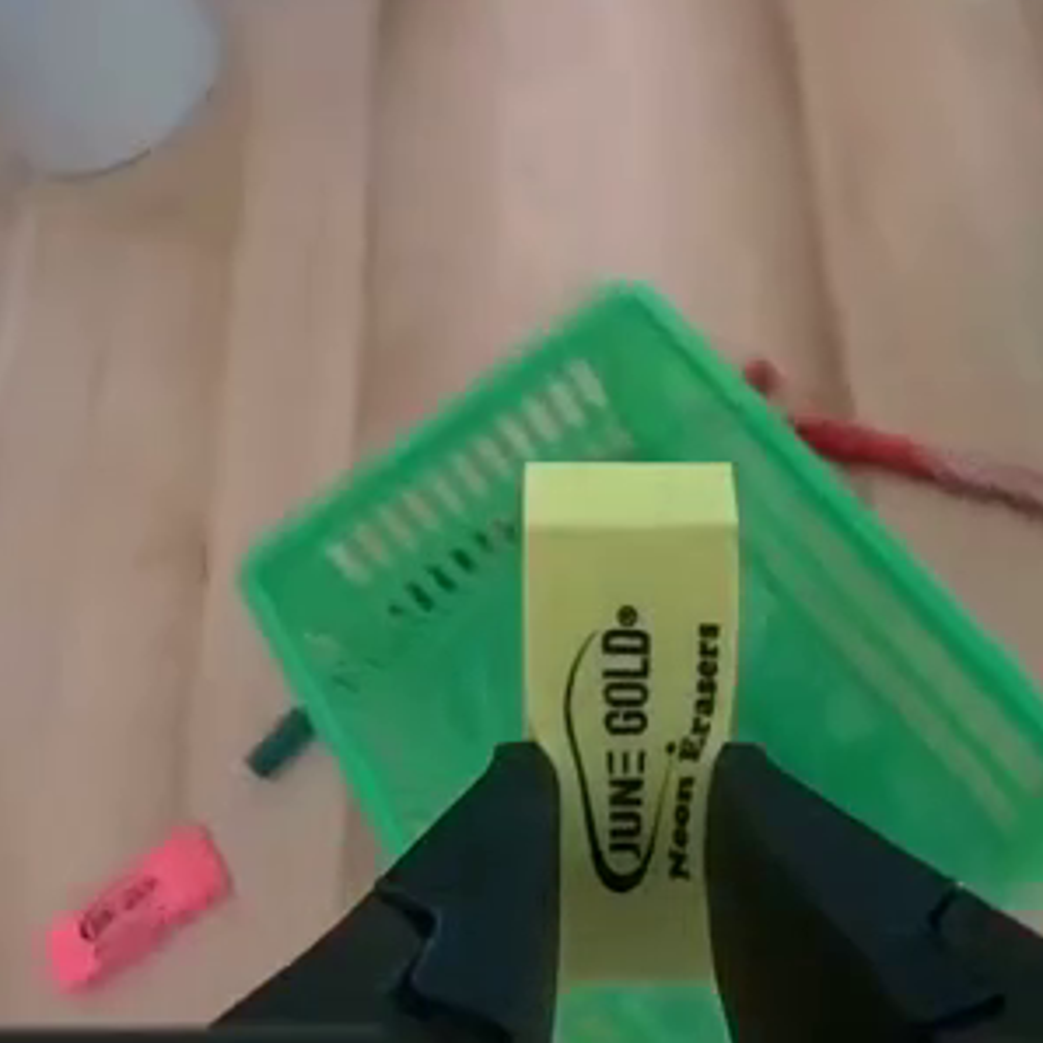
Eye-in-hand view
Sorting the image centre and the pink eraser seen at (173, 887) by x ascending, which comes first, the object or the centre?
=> The object.
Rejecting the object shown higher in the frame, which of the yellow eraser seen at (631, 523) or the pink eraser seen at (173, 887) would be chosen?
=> The pink eraser.
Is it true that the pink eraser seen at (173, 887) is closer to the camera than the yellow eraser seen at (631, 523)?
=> No.
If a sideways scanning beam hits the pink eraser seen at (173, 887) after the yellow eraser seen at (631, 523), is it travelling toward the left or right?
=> Left.
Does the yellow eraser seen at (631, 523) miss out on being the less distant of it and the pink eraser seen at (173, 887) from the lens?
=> No.
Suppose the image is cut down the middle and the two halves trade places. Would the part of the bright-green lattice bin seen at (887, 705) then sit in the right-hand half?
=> No.
